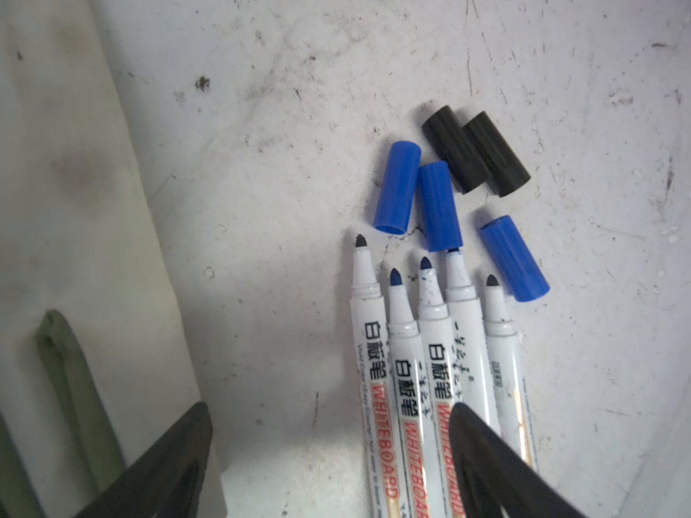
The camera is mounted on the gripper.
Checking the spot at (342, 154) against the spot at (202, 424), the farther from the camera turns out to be the spot at (342, 154).
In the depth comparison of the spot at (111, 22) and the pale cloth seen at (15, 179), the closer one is the pale cloth seen at (15, 179).
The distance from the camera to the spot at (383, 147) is 129 mm.
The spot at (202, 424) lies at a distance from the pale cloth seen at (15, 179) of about 94 mm.
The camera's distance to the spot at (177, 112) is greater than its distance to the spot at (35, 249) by 25 mm.
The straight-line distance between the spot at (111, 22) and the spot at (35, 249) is 87 mm.
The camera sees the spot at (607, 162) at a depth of 150 mm.
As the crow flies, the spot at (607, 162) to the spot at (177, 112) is 200 mm.
